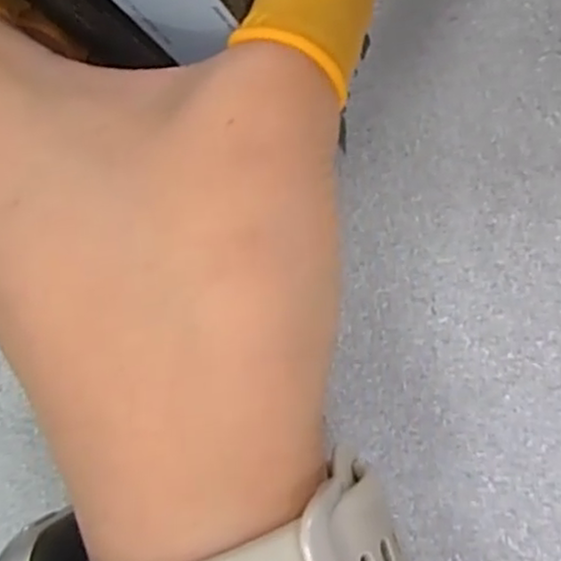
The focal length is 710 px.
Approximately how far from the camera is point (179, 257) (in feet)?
0.31

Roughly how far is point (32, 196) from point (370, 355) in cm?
9.1

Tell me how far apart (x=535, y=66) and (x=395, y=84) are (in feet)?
0.12

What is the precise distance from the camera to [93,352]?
0.318 feet

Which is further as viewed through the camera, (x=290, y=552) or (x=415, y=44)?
(x=415, y=44)

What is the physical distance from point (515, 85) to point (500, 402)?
7.9 cm

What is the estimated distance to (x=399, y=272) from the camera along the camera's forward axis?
0.17 m

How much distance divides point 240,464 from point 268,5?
0.07 meters

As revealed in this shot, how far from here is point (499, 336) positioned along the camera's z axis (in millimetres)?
165

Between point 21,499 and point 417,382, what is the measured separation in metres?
0.09

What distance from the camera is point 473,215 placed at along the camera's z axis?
0.564ft

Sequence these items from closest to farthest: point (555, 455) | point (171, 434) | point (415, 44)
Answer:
point (171, 434) < point (555, 455) < point (415, 44)

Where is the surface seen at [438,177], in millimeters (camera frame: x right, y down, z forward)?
(39, -25, 174)

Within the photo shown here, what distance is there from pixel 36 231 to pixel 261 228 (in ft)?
0.10

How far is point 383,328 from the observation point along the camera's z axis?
0.17m

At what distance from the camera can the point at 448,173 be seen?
175mm

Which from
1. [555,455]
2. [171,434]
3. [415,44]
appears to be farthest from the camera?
[415,44]

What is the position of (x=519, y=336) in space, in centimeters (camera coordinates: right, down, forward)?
(5.4, 1.2, 16.5)

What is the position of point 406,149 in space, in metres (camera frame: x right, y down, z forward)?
(0.031, -0.033, 0.176)

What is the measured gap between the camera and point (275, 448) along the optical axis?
9.9cm

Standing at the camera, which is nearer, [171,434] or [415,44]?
[171,434]

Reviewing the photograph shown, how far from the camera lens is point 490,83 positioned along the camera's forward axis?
17.9cm

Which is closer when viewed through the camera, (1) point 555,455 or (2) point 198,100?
(2) point 198,100
